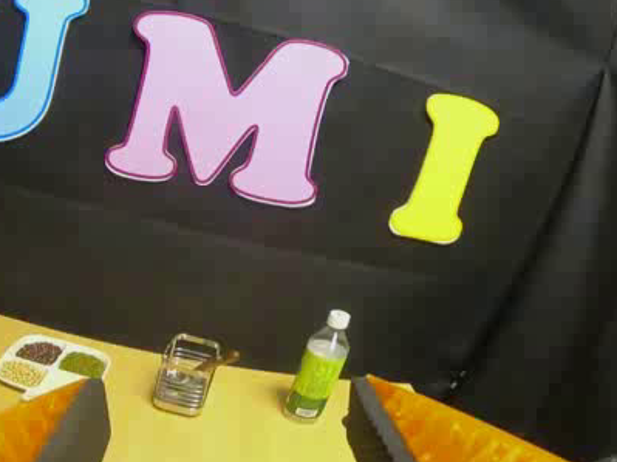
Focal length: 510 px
(1) Between the surface at (209,416) and the surface at (572,149), which is at greater depth?
(A) the surface at (572,149) (B) the surface at (209,416)
Solution: (A) the surface at (572,149)
(2) Between the surface at (266,274) and the surface at (455,373), which is at greater depth?
(A) the surface at (266,274) (B) the surface at (455,373)
Solution: (B) the surface at (455,373)
(3) What's the spatial distance between the surface at (455,373) and the surface at (209,416)?
(A) 0.34 m (B) 0.57 m (C) 0.20 m (D) 0.12 m
Solution: (B) 0.57 m
(4) What's the spatial distance between the surface at (572,149) and the surface at (266,274)?
(A) 2.13 m (B) 0.36 m (C) 0.65 m (D) 1.18 m
Solution: (C) 0.65 m
(5) Looking at this photo, what's the depth of the surface at (177,192)?
(A) 0.48 m (B) 0.78 m
Solution: (B) 0.78 m
(6) Compute the depth of the surface at (302,255) in camera coordinates.
(A) 0.86 m (B) 1.26 m (C) 0.58 m (D) 0.40 m
Solution: (A) 0.86 m
(7) How distant is the surface at (93,247) from the surface at (302,255)?
(A) 0.35 m (B) 0.20 m
Solution: (A) 0.35 m
